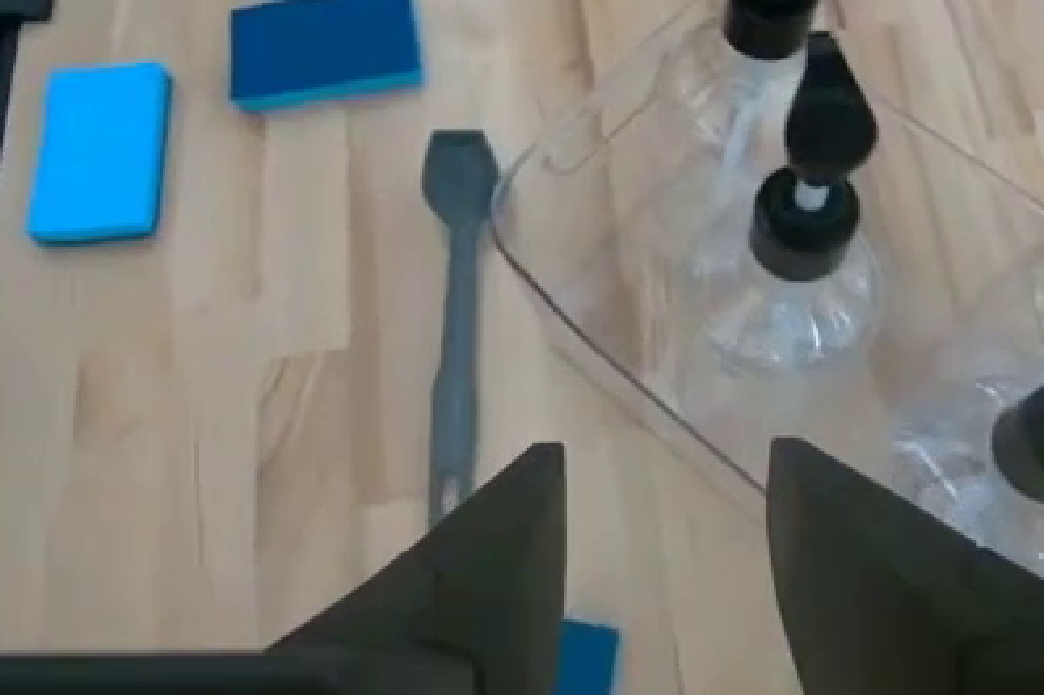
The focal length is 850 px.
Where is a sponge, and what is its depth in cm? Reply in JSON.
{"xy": [321, 48], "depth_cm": 47.5}
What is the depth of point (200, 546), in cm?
39.0
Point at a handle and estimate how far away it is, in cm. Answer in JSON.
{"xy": [455, 405], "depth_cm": 40.8}
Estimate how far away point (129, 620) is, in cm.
37.9
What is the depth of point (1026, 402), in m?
0.231
